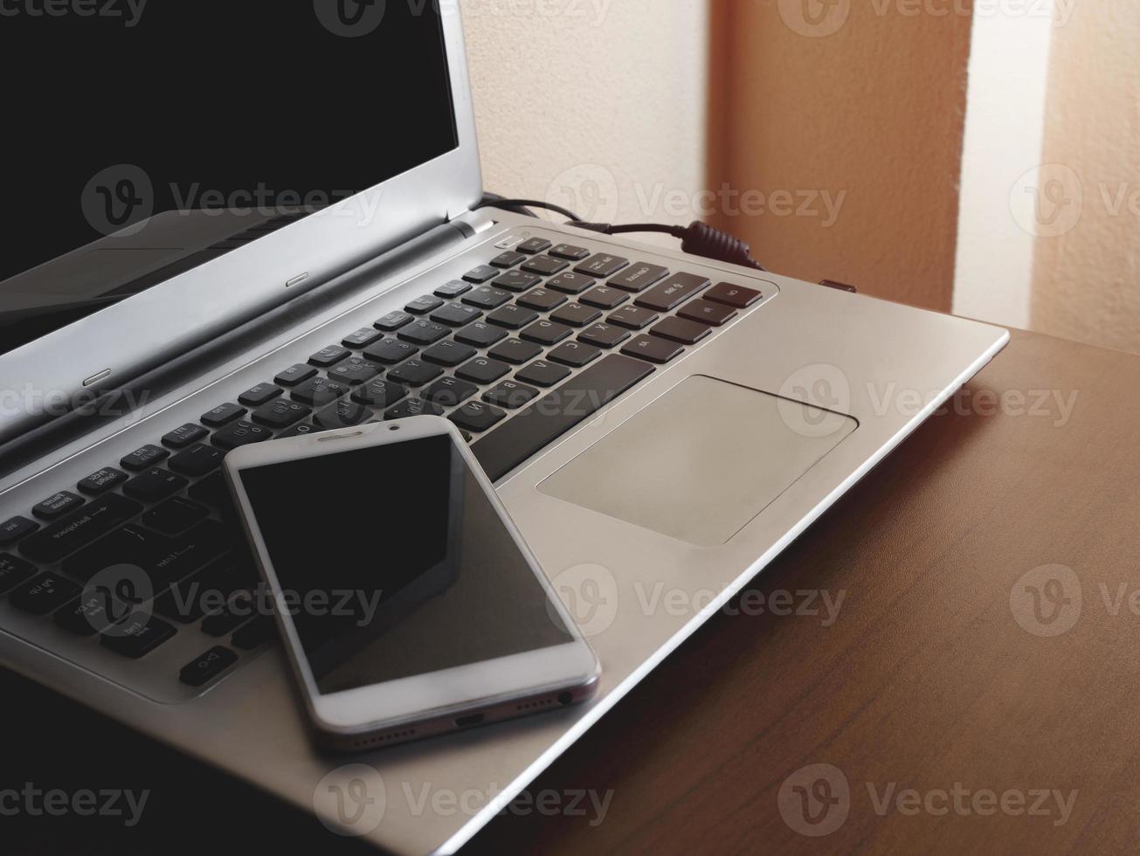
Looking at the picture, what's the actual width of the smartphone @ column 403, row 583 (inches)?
3.2 in

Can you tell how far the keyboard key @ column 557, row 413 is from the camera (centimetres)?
60.9 cm

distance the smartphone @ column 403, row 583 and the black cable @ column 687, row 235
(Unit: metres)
0.315 m

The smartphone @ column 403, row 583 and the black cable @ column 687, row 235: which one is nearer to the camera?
the smartphone

